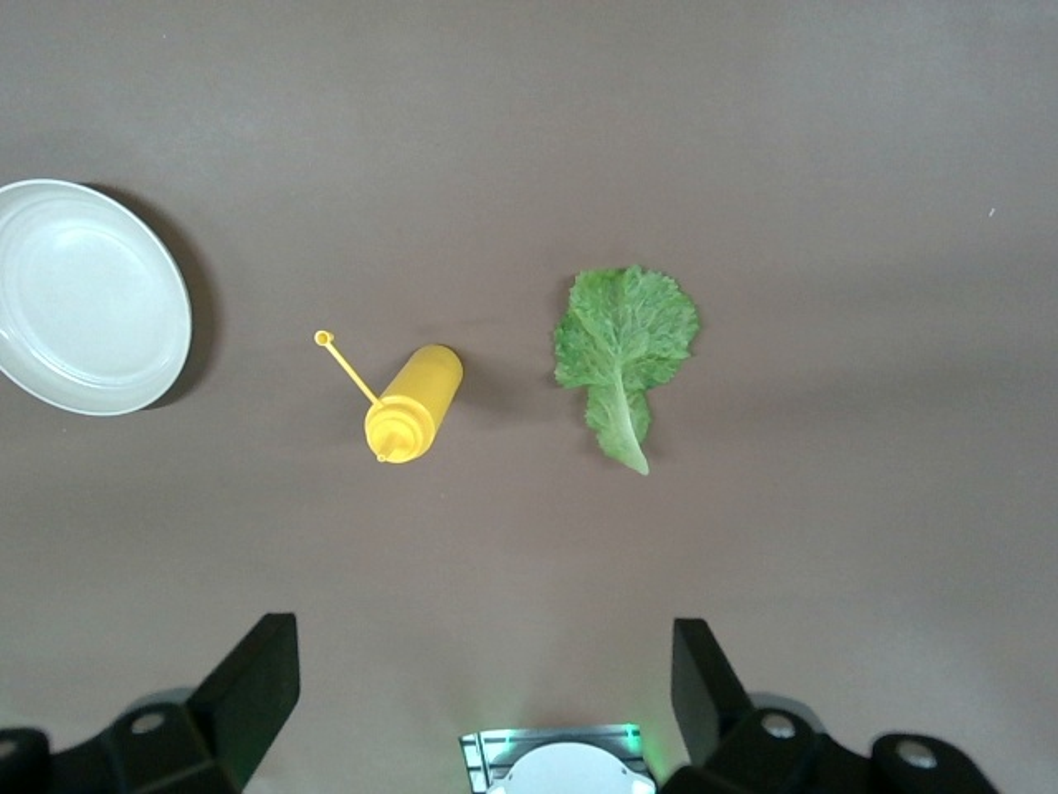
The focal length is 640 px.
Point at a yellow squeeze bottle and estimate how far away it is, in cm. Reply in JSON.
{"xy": [414, 404], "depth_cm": 42.6}
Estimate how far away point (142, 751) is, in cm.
9.8
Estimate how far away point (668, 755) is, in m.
0.695
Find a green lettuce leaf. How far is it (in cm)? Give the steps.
Location: (624, 353)
Opposite edges: (591, 429), (648, 271)
Span in pixels = sqrt((648 - 591)^2 + (429 - 271)^2) = 168 px
Actual span: about 14.1 cm
Depth = focal length * actual span / span in pixels = 640 * 14.1 / 168 = 53.7 cm
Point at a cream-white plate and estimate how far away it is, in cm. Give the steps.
Location: (86, 295)
Opposite edges: (95, 191), (95, 416)
Span in pixels = 416 - 191 = 225 px
Actual span: about 19.6 cm
Depth = focal length * actual span / span in pixels = 640 * 19.6 / 225 = 55.8 cm
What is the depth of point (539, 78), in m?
0.479
